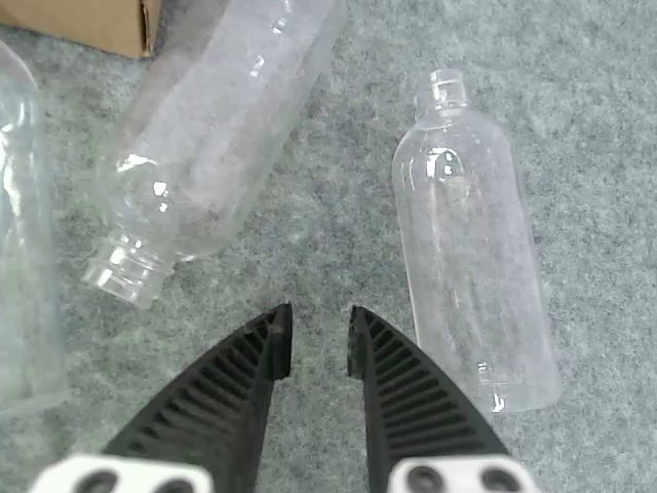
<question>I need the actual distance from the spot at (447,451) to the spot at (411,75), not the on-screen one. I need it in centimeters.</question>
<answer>15.1 cm</answer>
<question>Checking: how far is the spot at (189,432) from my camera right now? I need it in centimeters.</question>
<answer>8.6 cm</answer>
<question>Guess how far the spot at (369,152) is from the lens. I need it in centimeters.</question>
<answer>17.6 cm</answer>
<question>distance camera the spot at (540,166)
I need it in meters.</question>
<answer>0.199 m</answer>
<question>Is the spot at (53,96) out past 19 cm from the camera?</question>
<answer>Nope</answer>
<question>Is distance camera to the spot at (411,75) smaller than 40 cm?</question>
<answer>Yep</answer>
